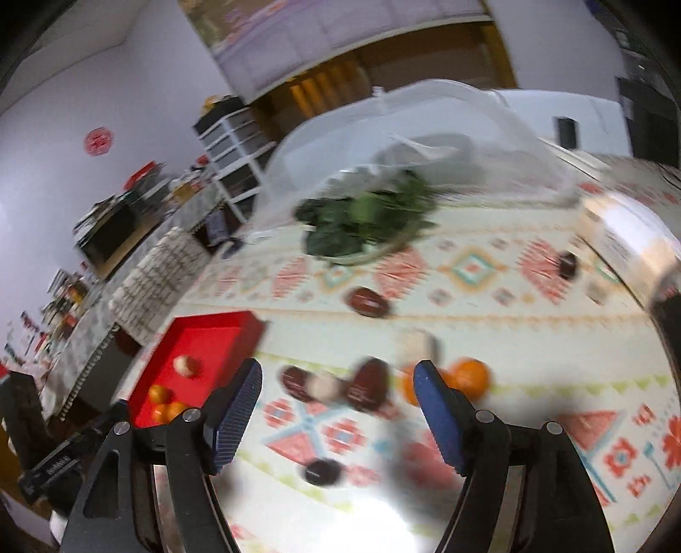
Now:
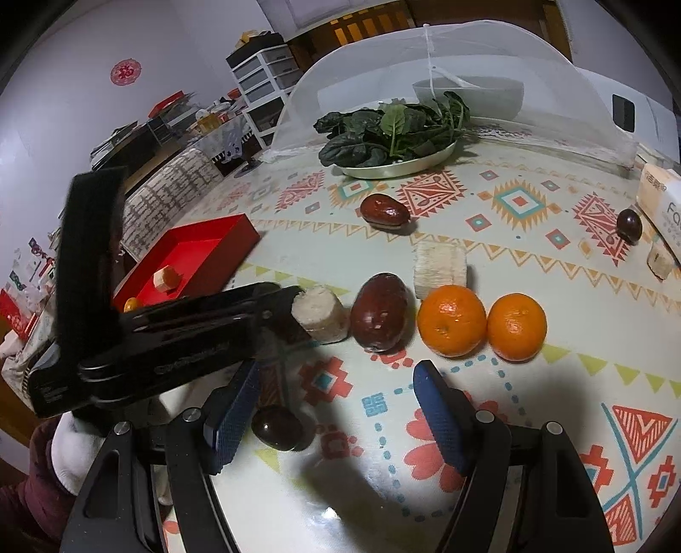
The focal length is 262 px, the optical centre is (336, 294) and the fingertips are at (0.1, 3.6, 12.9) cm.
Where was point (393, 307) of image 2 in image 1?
[383, 387]
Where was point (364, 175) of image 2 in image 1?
[343, 261]
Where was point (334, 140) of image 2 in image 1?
[314, 234]
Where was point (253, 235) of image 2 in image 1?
[258, 326]
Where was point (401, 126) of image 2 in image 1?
[370, 215]
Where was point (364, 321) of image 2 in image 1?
[363, 398]
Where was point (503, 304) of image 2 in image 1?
[458, 367]
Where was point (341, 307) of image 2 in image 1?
[344, 384]
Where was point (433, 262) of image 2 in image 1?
[408, 347]
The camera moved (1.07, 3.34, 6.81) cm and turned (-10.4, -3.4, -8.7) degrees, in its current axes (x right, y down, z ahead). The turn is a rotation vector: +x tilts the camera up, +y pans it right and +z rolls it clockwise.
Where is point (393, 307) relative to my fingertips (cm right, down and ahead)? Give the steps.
In image 1: (383, 387)
Lens distortion: too large to triangulate
Depth ≈ 13.7 cm
Right of the camera = (x − centre x) × depth / focal length = (393 − 336) × 13.7 / 262 = 3.0 cm
Down from the camera = (y − centre y) × depth / focal length = (307 − 294) × 13.7 / 262 = 0.7 cm
Offset = (right, down, depth) − fingertips = (3.0, 0.7, 13.7) − (0.1, 3.6, 12.9) = (2.9, -2.9, 0.8) cm
Between the fingers? no
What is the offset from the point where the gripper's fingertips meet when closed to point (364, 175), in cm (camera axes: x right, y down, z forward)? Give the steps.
In image 1: (343, 261)
Lens distortion: too large to triangulate
Depth ≈ 28.3 cm
Right of the camera ≈ 3.3 cm
Down from the camera ≈ -13.9 cm
Offset = (right, down, depth) − fingertips = (3.3, -13.9, 28.3) − (0.1, 3.6, 12.9) = (3.2, -17.5, 15.4) cm
Between the fingers? no
